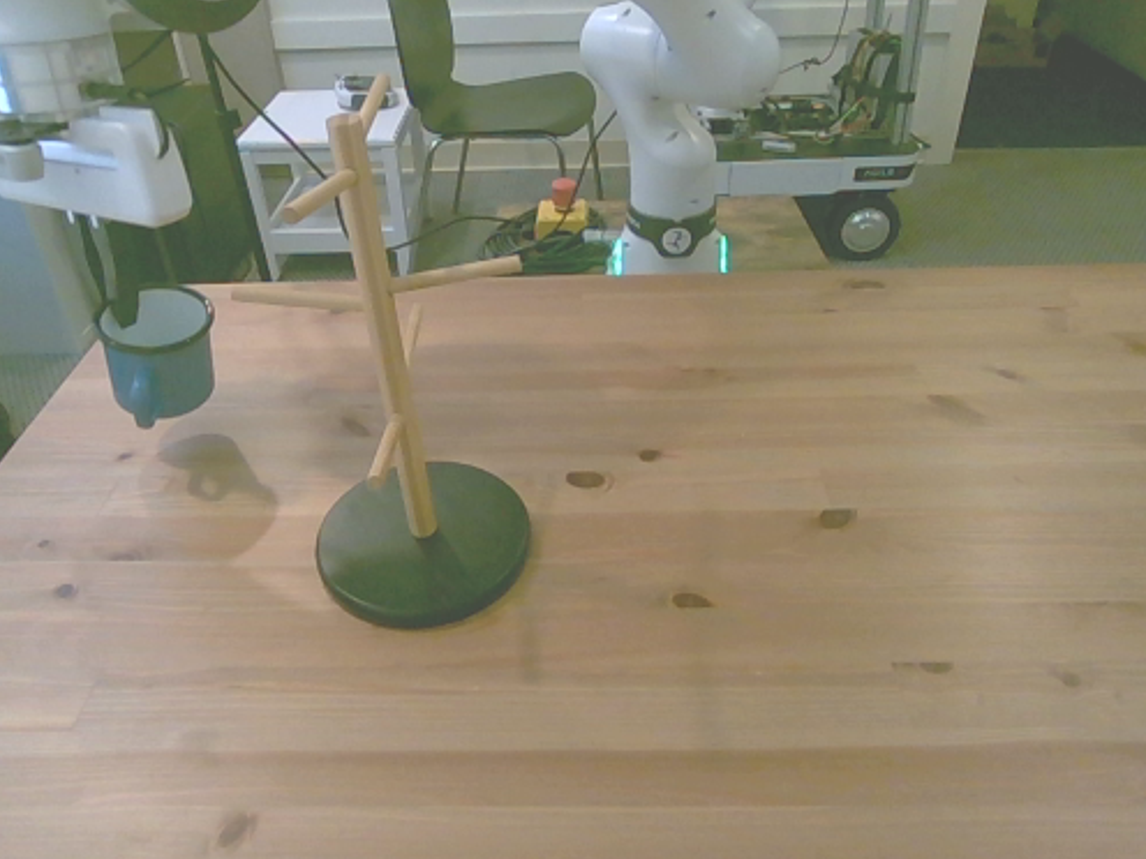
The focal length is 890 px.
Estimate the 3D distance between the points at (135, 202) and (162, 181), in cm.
2.5
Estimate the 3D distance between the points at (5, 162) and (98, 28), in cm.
14.4
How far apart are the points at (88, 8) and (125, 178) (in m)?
0.119
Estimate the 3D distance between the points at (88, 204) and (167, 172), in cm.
7.8
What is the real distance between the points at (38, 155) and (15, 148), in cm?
2.7
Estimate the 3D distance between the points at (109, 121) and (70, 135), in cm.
4.9
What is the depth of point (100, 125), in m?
0.612
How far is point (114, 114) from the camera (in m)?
0.606
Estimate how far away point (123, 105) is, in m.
0.613
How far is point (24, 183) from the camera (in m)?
0.686
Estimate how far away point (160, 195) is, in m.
0.624
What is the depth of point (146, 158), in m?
0.612
